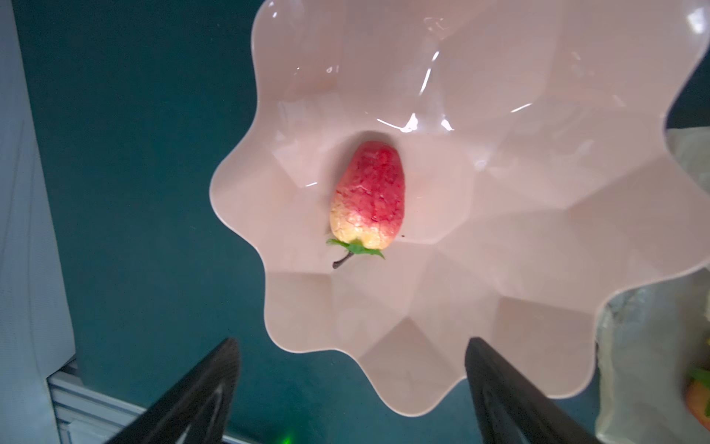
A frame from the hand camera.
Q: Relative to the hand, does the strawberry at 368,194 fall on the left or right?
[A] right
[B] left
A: [A] right
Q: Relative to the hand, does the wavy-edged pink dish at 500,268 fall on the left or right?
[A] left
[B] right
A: [B] right
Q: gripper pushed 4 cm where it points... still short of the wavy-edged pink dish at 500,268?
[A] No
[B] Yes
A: [B] Yes
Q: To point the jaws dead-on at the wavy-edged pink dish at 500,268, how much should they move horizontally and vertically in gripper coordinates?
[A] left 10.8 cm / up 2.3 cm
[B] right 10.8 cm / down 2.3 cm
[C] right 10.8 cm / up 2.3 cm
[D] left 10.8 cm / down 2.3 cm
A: [B] right 10.8 cm / down 2.3 cm
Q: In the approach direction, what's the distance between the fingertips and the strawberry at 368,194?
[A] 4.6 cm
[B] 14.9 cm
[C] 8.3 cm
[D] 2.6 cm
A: [C] 8.3 cm
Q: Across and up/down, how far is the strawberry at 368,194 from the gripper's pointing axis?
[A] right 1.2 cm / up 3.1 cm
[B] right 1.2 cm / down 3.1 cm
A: [A] right 1.2 cm / up 3.1 cm
